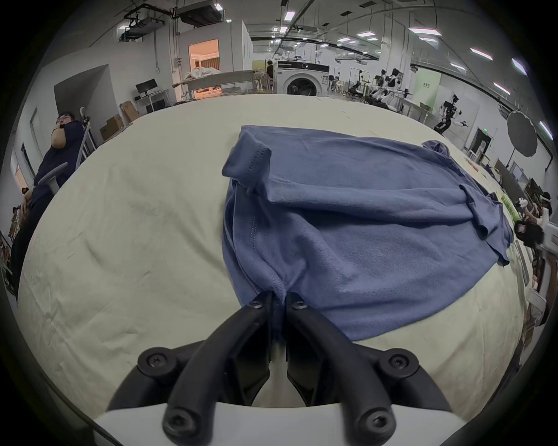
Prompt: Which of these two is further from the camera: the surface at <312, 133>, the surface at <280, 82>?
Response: the surface at <280, 82>

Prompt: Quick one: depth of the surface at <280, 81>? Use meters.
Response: 1.371 metres

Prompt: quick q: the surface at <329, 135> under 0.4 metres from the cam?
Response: yes

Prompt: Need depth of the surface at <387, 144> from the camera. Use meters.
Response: 0.235 metres

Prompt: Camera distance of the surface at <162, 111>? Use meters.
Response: 0.545 metres

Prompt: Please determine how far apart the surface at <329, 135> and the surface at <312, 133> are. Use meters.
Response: 0.029 metres

